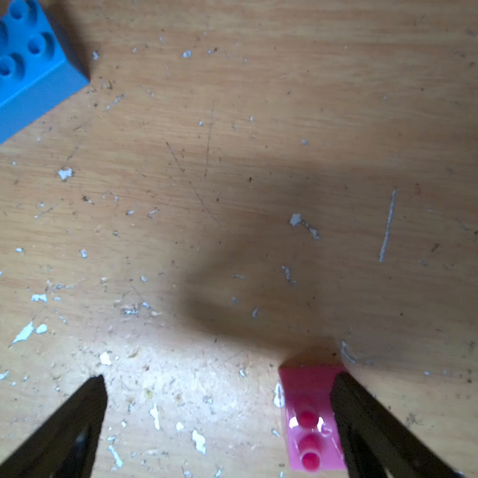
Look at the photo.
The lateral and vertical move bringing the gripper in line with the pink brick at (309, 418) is 4 cm to the right and 2 cm down.
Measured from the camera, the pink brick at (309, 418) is 11 cm away.
